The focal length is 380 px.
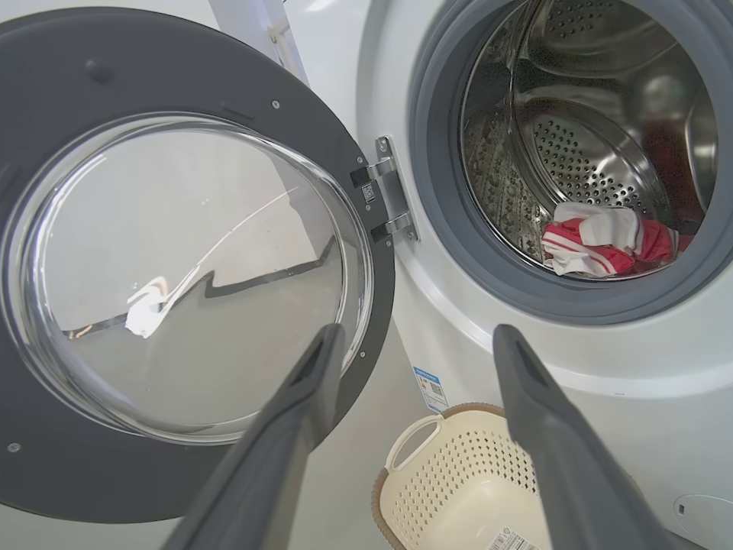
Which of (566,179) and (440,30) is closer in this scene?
(440,30)

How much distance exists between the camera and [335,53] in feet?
1.301

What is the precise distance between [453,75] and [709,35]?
0.209 metres

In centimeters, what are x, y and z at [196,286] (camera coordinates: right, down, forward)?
(-15.9, 1.0, 36.7)

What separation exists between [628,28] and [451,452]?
1.983ft

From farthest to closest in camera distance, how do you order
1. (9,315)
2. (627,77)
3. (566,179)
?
(566,179)
(627,77)
(9,315)

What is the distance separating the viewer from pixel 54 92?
26.1 cm

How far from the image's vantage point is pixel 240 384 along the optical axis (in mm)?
398

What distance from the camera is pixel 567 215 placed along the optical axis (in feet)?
1.492

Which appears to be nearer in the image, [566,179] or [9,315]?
[9,315]

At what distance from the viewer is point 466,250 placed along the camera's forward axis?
42.7 cm

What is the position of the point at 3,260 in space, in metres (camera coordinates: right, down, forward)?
(-0.238, -0.009, 0.259)

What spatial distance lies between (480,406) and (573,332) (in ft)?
0.616

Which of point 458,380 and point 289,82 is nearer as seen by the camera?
point 289,82

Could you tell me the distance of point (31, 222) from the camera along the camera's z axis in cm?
26.7

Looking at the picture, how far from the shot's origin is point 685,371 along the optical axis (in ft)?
0.931

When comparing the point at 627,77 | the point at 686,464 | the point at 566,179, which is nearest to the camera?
the point at 686,464

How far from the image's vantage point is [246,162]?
369 millimetres

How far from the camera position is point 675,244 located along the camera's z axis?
39.5 cm

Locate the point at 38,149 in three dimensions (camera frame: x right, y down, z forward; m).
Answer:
(-0.218, -0.084, 0.262)

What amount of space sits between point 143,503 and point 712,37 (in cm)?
51.1

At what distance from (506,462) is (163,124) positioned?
55.8cm

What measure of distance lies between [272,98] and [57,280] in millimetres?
230
